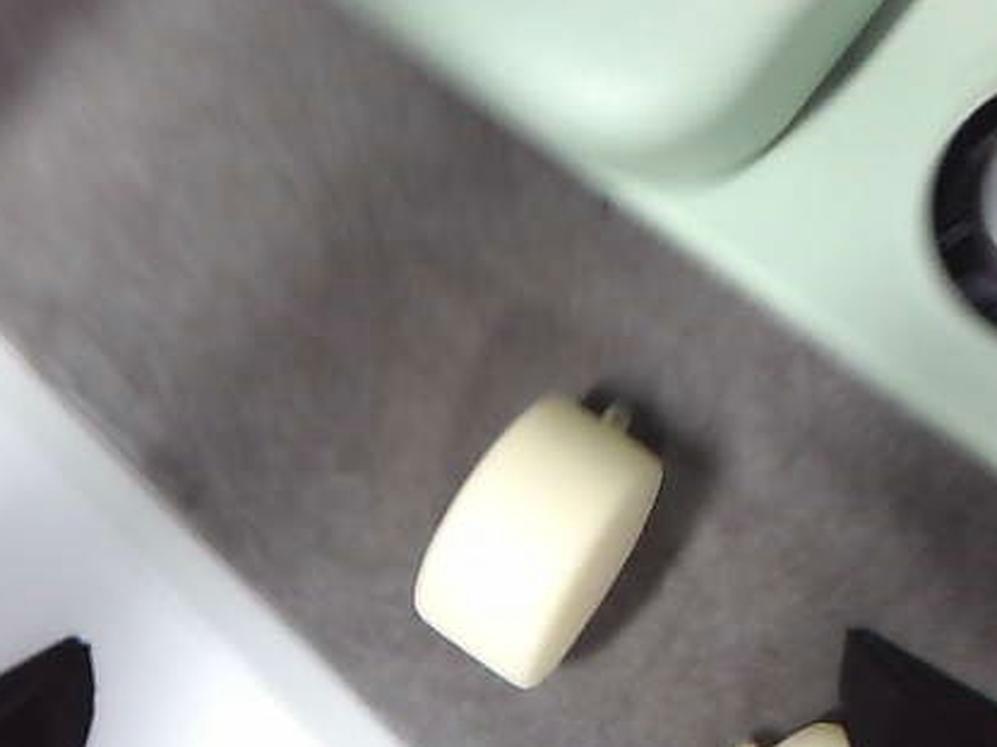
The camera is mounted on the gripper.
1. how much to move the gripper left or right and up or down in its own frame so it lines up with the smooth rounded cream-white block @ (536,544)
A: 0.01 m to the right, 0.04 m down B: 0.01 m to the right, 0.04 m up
A
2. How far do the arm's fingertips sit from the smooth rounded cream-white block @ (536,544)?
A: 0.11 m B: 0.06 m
A
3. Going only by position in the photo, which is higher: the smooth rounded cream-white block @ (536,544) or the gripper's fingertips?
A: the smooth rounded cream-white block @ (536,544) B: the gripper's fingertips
A
